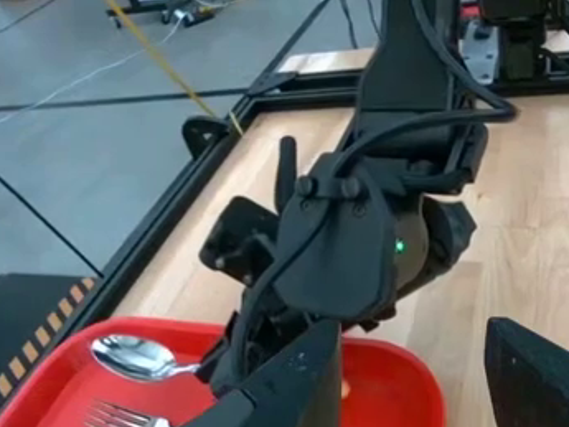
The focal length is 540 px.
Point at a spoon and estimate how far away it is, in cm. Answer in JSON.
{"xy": [132, 356], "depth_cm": 45.3}
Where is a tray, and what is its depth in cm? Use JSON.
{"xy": [391, 421], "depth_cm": 38.5}
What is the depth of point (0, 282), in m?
2.357
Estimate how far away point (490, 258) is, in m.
0.482
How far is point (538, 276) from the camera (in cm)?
45.5
